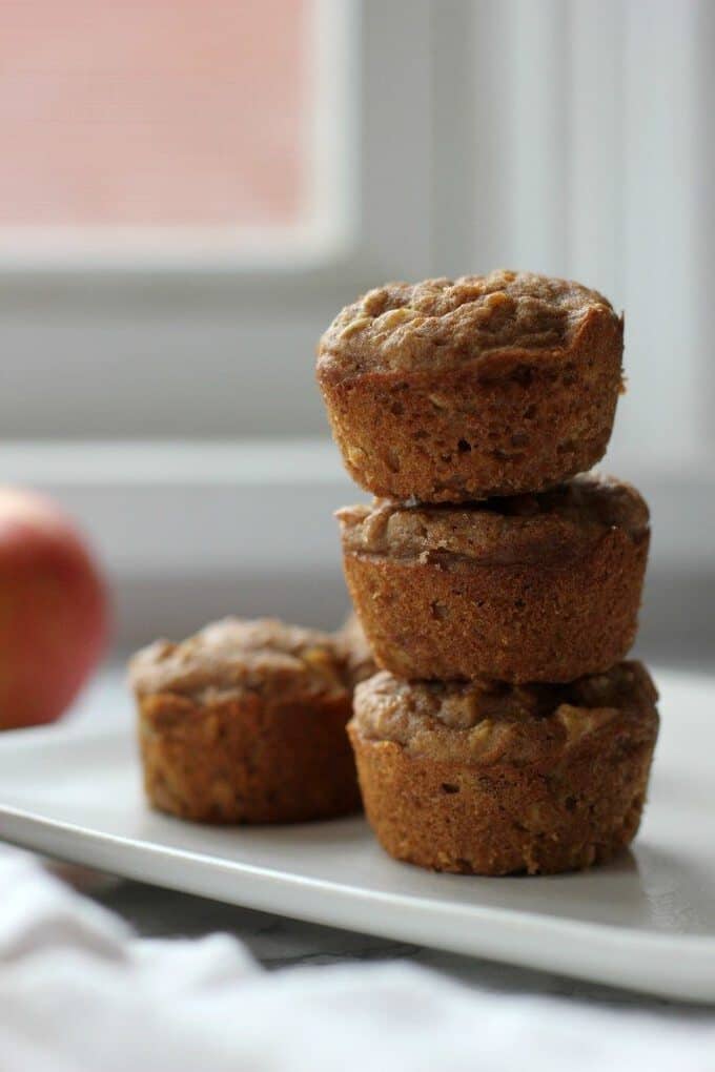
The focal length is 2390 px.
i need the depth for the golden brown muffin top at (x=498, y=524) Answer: 53.4 centimeters or so.
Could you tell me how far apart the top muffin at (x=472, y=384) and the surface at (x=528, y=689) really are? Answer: Estimated: 7.6 centimeters.
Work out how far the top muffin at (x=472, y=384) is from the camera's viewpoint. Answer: Estimated at 52.0 centimeters.
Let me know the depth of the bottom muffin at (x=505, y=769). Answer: I'd estimate 54.4 centimeters.
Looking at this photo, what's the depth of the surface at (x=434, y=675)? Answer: 55.4 centimeters from the camera.
